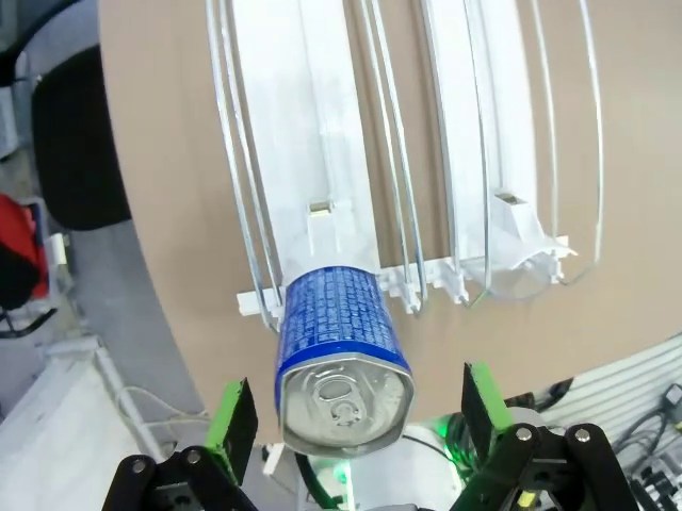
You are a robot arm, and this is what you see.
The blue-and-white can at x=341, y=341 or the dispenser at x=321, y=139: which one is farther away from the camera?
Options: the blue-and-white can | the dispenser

the dispenser

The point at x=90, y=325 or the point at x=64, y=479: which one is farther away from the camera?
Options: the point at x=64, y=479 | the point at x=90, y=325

the point at x=90, y=325

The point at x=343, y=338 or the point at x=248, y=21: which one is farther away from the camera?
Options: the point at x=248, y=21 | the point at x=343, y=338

the point at x=248, y=21

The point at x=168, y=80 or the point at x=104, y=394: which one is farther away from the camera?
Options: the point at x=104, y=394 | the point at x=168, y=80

the point at x=104, y=394

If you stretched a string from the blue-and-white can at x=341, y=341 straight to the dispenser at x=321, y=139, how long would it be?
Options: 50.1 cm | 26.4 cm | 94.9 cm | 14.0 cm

14.0 cm

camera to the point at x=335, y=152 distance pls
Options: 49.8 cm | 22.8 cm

22.8 cm

